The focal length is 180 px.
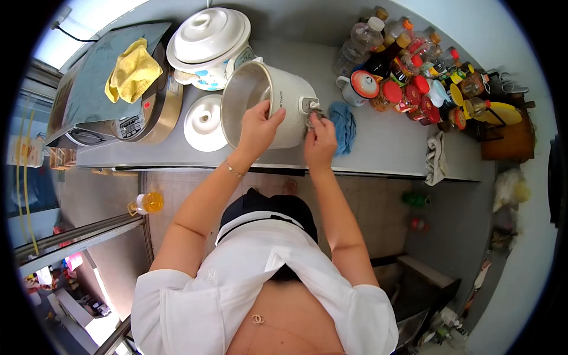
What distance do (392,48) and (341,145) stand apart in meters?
0.344

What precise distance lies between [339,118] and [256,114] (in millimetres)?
311

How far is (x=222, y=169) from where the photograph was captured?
28.2 centimetres

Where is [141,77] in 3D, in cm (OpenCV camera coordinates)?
(-34.1, -24.6, 27.4)

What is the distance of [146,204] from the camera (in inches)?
45.45

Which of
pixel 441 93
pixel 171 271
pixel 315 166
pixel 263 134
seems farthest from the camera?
pixel 441 93

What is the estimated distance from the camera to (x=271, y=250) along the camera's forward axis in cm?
23.5

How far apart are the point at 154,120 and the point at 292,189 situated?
1.064 meters

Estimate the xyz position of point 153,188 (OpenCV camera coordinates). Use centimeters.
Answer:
(-113.3, 5.9, 126.8)

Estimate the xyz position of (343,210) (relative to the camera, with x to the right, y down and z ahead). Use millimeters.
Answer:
(120, 60, 364)

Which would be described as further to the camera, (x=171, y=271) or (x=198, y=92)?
(x=198, y=92)

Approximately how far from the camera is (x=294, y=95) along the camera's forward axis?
328 millimetres

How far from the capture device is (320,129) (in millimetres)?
346

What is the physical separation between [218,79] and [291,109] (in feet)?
0.866

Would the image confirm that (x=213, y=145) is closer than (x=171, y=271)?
No

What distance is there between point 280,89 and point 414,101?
1.555 feet

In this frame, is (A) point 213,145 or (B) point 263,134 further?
(A) point 213,145

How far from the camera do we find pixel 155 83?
1.015ft

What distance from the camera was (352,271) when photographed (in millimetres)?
282

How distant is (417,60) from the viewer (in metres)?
0.336

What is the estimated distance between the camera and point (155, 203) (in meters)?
1.217

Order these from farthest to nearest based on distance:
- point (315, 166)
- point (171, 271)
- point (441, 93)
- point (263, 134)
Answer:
point (441, 93) > point (315, 166) > point (263, 134) > point (171, 271)

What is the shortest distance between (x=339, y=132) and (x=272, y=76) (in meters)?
0.281
